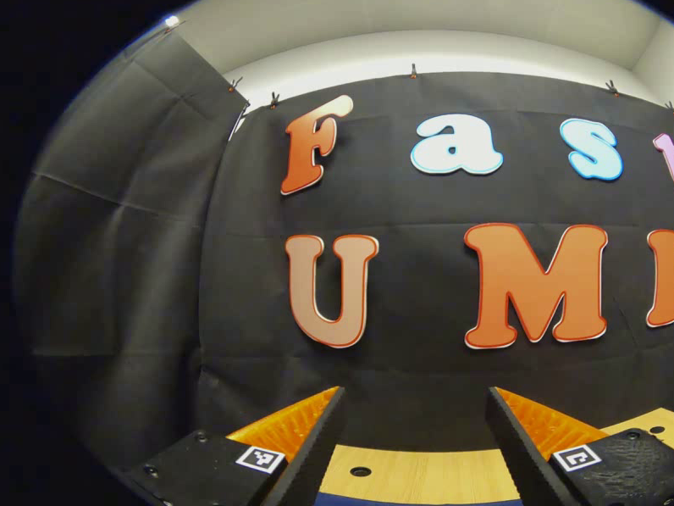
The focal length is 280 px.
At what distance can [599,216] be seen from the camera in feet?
1.293

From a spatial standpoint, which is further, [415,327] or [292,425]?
[415,327]

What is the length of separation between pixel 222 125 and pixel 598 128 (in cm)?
120.0

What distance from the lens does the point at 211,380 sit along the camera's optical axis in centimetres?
64.2

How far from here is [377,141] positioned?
666 mm

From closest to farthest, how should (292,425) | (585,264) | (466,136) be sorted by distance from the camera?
(292,425), (585,264), (466,136)

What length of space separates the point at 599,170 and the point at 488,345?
22.48 inches

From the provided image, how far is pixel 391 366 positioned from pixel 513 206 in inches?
19.36

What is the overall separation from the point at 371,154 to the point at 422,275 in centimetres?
37.8

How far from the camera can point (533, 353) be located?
0.424 meters

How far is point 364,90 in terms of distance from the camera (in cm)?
71.6

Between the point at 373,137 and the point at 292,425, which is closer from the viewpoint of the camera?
the point at 292,425

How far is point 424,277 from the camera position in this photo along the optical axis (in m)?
0.539

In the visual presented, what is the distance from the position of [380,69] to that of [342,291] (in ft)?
2.744

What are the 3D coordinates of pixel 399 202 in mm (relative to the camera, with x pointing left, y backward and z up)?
(-138, -599, 131)

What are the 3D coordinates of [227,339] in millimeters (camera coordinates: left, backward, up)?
(310, -657, -246)

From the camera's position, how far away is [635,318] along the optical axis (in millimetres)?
319

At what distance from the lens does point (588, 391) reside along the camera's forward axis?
35.3cm

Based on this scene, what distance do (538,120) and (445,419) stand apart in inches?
35.93

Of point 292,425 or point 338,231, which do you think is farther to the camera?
point 338,231

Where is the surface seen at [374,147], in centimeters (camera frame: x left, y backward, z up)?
(-8.2, -66.3, 31.5)

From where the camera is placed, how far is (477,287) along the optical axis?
49.3 centimetres

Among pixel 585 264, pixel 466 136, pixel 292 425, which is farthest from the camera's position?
pixel 466 136
